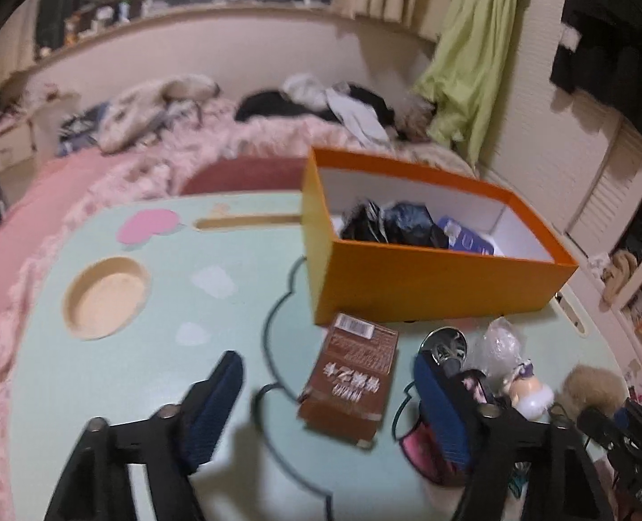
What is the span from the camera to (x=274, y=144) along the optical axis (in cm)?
50.5

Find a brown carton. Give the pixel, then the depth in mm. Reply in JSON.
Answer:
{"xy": [351, 380], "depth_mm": 123}

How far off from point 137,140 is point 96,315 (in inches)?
40.68

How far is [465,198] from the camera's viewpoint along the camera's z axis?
0.260 metres

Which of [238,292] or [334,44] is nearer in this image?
[238,292]

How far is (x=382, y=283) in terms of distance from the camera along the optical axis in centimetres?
15.1

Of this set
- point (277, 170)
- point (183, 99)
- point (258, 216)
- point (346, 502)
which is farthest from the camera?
point (183, 99)

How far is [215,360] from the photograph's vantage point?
0.502 ft

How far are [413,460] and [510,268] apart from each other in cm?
13.8

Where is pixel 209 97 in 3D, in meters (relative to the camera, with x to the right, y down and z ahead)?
(-0.470, -0.700, 0.950)

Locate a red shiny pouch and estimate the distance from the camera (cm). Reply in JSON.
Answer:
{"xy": [422, 443], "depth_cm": 12.1}

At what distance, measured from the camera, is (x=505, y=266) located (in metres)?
0.154

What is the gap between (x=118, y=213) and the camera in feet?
0.785

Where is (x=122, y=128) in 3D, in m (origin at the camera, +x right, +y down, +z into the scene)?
(-0.762, -0.528, 0.767)

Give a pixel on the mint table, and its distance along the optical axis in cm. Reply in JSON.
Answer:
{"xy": [126, 380], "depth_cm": 12.8}

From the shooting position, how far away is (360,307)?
0.550 ft

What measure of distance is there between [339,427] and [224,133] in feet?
1.889

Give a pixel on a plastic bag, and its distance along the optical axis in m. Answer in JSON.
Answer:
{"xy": [499, 349], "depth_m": 0.136}

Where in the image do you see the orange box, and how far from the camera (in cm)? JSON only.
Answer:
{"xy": [418, 281], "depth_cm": 15.3}

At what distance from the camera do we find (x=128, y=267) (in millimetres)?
189

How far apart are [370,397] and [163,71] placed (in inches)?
56.65

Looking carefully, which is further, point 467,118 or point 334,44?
point 334,44
